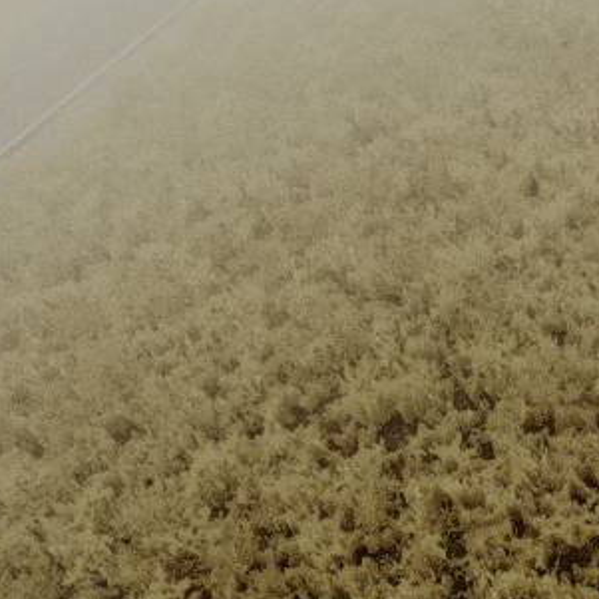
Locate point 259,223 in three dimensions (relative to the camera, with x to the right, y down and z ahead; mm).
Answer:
(-558, -1158, 9617)

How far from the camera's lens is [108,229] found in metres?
10.7

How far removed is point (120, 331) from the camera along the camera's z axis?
840cm

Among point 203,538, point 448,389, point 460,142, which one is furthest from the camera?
point 460,142

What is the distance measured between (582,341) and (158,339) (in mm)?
4949

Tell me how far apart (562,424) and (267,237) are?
187 inches

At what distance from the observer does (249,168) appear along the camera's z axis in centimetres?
1025

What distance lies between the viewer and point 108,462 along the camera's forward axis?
7082 mm

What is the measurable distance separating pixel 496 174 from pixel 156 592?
5.88m

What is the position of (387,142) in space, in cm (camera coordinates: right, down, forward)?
(137, -242, 954)

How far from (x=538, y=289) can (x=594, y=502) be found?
92.2 inches

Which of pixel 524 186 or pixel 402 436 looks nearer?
pixel 402 436

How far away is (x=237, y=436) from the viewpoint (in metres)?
6.42

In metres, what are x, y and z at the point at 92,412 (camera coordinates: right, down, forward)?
(-2.27, 1.24, 7.44)

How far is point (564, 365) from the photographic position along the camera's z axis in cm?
548

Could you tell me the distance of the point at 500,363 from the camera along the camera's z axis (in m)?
5.93

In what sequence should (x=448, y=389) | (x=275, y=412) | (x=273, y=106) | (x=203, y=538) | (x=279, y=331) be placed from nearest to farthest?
(x=203, y=538) < (x=448, y=389) < (x=275, y=412) < (x=279, y=331) < (x=273, y=106)

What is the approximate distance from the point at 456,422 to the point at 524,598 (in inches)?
63.0

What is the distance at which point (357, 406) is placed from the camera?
6.09 meters

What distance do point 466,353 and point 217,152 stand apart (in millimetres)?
6478

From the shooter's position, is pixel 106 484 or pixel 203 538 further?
pixel 106 484

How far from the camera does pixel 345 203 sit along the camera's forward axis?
8.71m

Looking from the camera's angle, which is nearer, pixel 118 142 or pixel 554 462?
pixel 554 462
